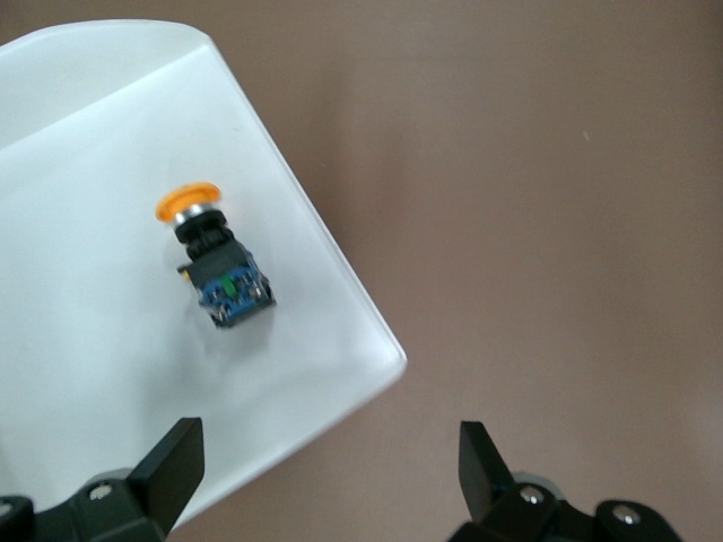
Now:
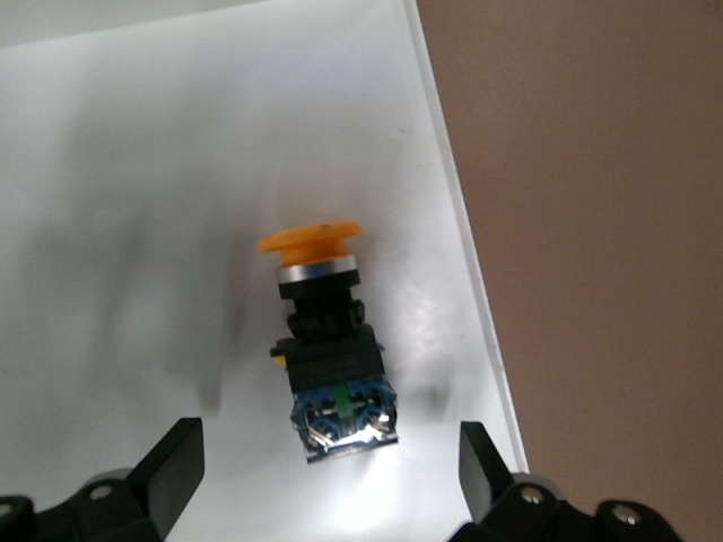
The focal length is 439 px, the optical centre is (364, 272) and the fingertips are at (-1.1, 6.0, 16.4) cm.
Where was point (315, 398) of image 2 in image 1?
[210, 287]
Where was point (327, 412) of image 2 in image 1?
[220, 294]
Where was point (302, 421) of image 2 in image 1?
[207, 304]
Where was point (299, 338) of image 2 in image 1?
[193, 257]
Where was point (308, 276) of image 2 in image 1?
[186, 218]
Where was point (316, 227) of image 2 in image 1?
[179, 188]
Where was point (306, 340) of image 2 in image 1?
[195, 256]
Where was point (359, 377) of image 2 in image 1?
[233, 266]
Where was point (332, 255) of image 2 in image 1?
[197, 203]
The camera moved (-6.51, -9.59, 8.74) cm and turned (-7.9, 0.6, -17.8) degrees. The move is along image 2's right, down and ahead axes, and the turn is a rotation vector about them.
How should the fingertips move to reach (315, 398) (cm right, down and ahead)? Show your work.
In image 1: (210, 287)
Lens distortion: small
With the camera's turn undone = (210, 287) rotated by (7.9, -0.6, 17.8) degrees = (215, 178)
Parallax in y = 178 - 398 = -220 px
Pixels from centre = 178 - 272 = -94 px
Depth = (focal length · move down - pixels from centre · move ahead) / parallax = (439 · (-9.59) - (-94) · 8.74) / (-220) = (-4210.01 - (-821.56)) / (-220) = -3388.45 / (-220) = 15.4 cm
Right of the camera = (x - centre x) · depth / focal length = (315 - 364) · 15.4 / 439 = -1.7 cm
Down from the camera = (y - centre y) · depth / focal length = (398 - 272) · 15.4 / 439 = 4.4 cm
Offset = (right, down, depth) - fingertips = (-1.7, 4.4, 15.4) - (-1.1, 6.0, 16.4) = (-0.6, -1.6, -1.0) cm
If I closed now, would that point be between the fingertips? maybe
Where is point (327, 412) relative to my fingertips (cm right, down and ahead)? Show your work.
In image 1: (220, 294)
Lens distortion: small
With the camera's turn undone = (220, 294) rotated by (7.9, -0.6, 17.8) degrees = (223, 188)
Parallax in y = 188 - 412 = -224 px
Pixels from centre = 188 - 272 = -84 px
Depth = (focal length · move down - pixels from centre · move ahead) / parallax = (439 · (-9.59) - (-84) · 8.74) / (-224) = (-4210.01 - (-734.16)) / (-224) = -3475.85 / (-224) = 15.5 cm
Right of the camera = (x - centre x) · depth / focal length = (327 - 364) · 15.5 / 439 = -1.3 cm
Down from the camera = (y - centre y) · depth / focal length = (412 - 272) · 15.5 / 439 = 4.9 cm
Offset = (right, down, depth) - fingertips = (-1.3, 4.9, 15.5) - (-1.1, 6.0, 16.4) = (-0.2, -1.1, -0.9) cm
If I closed now, would that point be between the fingertips? maybe
